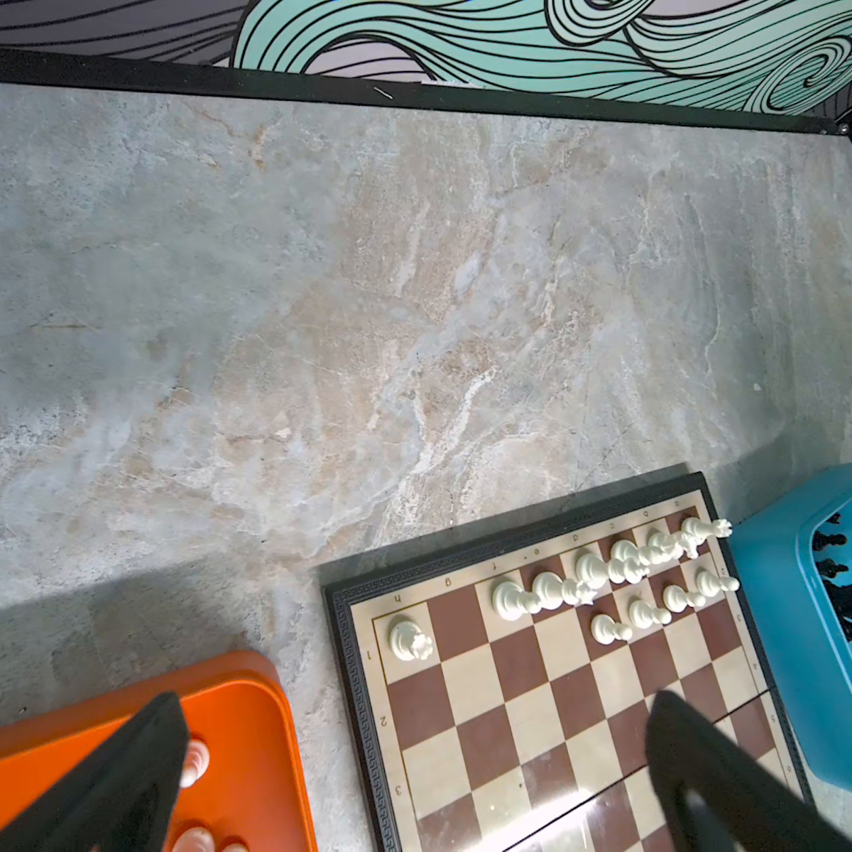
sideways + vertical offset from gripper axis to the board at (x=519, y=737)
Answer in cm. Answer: right: 5.9 centimeters, then down: 16.9 centimeters
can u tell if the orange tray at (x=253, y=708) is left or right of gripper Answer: left
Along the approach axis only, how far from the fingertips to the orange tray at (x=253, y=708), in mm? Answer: 96 millimeters
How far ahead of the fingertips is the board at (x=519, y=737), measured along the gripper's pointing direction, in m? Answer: 0.106 meters
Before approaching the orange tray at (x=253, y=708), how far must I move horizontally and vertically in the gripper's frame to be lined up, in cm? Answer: left: 7.9 centimeters, then down: 13.0 centimeters
